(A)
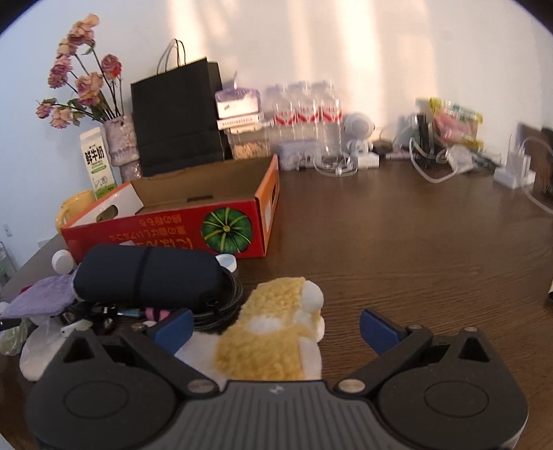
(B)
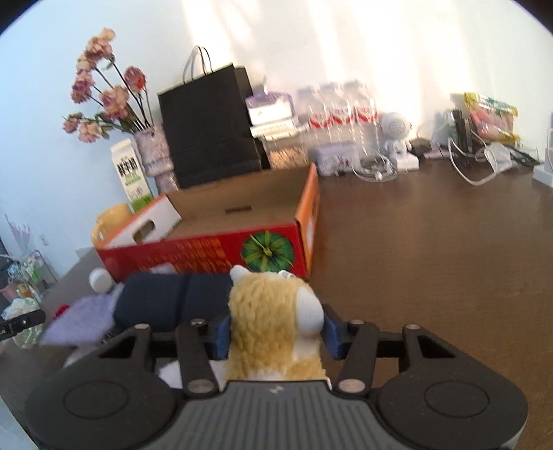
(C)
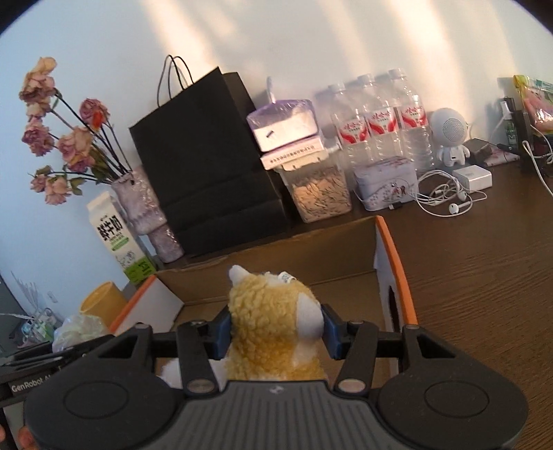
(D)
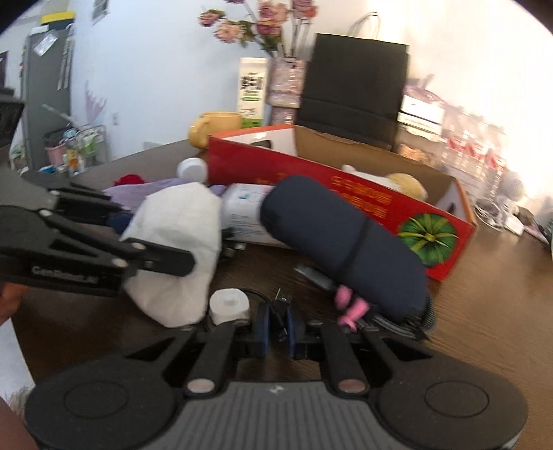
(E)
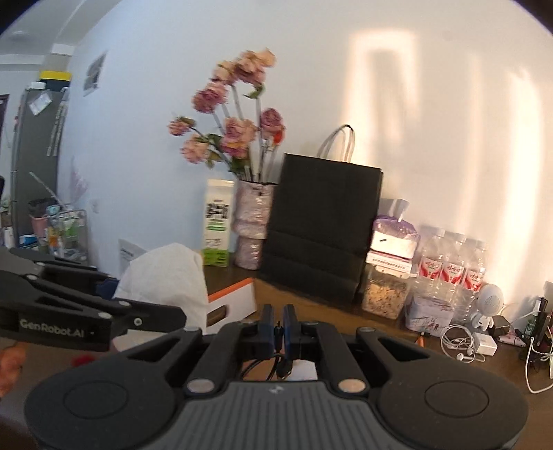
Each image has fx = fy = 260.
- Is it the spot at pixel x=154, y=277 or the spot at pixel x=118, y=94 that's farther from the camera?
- the spot at pixel x=118, y=94
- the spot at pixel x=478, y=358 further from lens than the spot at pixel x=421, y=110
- nope
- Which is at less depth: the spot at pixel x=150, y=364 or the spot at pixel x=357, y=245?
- the spot at pixel x=150, y=364
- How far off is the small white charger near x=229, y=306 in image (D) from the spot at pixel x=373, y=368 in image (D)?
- 10.7 cm
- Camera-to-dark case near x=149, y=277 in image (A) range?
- 19.7 cm
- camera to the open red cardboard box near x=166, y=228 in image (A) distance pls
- 27.7 cm
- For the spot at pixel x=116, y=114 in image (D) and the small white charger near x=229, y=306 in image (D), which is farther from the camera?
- the spot at pixel x=116, y=114 in image (D)
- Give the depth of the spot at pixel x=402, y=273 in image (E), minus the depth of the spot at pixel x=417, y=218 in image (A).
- 16.6 cm
